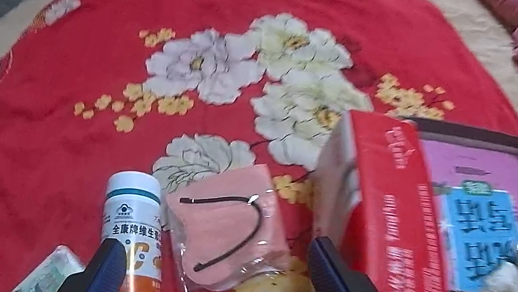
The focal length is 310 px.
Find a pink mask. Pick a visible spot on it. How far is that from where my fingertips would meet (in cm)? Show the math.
Where the fingertips would meet: pixel (221, 245), depth ≈ 12.9 cm
Pink mask: pixel (227, 231), depth ≈ 23.7 cm
Ahead = object depth - fingertip depth = 23.7 - 12.9 = 10.8 cm
Right of the fingertips ≈ 0.6 cm
Down from the fingertips ≈ 1.9 cm
Distance = sqrt(ahead^2 + right^2 + down^2) = sqrt(10.8^2 + 0.6^2 + 1.9^2) = 11.0 cm
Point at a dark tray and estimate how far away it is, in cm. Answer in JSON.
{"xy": [470, 130], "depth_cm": 27.4}
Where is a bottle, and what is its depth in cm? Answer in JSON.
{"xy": [134, 242], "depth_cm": 21.5}
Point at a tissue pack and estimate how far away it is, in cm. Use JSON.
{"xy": [50, 275], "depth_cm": 21.0}
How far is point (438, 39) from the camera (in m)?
0.42
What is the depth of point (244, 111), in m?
0.33
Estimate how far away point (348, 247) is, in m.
0.17
